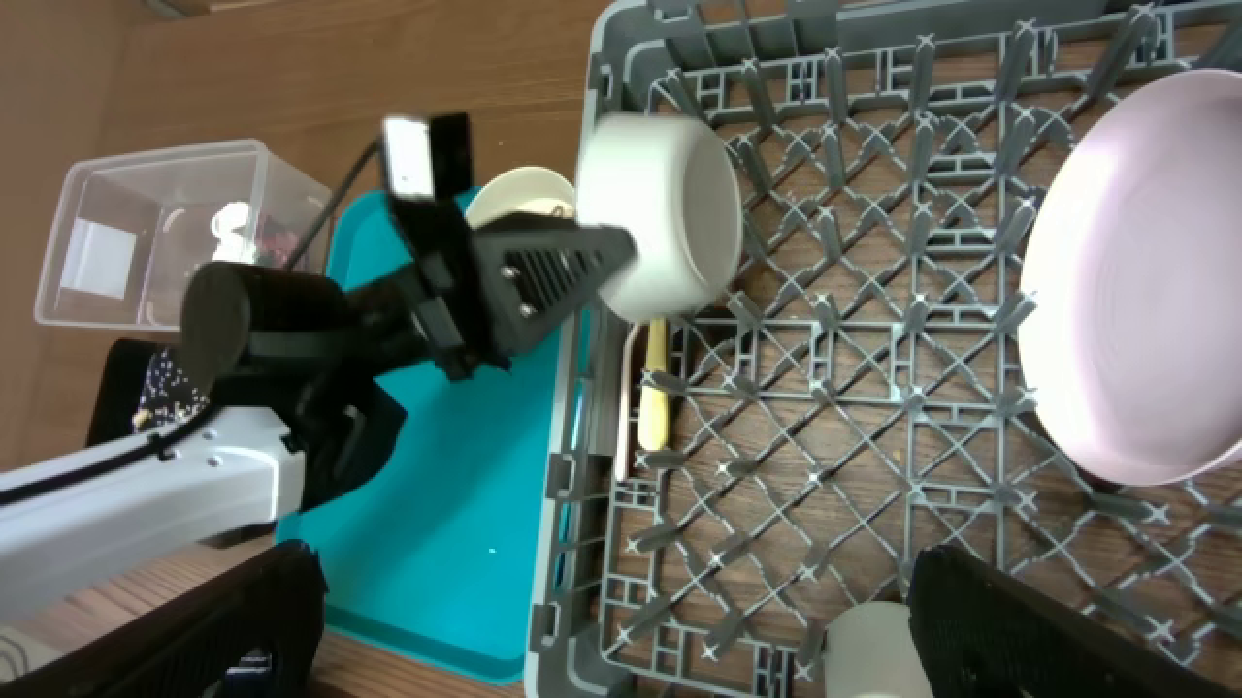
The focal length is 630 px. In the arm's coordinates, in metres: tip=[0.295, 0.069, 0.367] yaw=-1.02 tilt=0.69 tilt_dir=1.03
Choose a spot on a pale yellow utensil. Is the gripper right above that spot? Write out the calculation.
Pale yellow utensil: pixel (653, 400)
Spot straight below the gripper: (807, 485)
Error right in the picture ≈ -0.101 m
Error up in the picture ≈ 0.059 m
Picture right, in the arm's axes = (cos(yaw), sin(yaw)) = (cos(-1.02), sin(-1.02)) = (0.523, -0.852)
Picture up, in the arm's axes = (-sin(yaw), cos(yaw)) = (0.852, 0.523)
Move = error right × picture right + error up × picture up = -0.101 × (0.523, -0.852) + 0.059 × (0.852, 0.523) = (-0.003, 0.117) m
Goal = tip + move = (0.295, 0.069) + (-0.003, 0.117) = (0.292, 0.186) m
Distance to move = √((-0.003)² + 0.117²) = 0.117 m
Lined up (within 0.02 m)? 0.117 ≥ 0.02, so no
